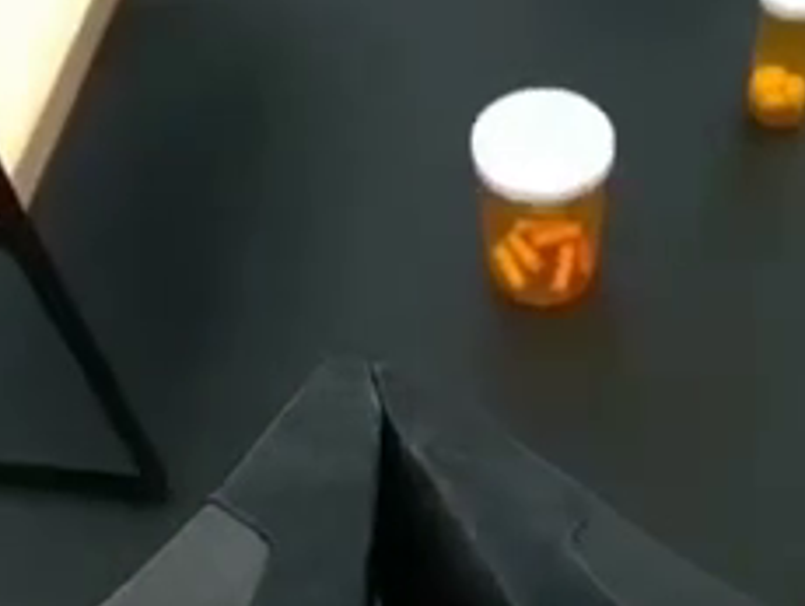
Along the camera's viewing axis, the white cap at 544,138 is 37 cm out.
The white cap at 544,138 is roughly 5 cm across.
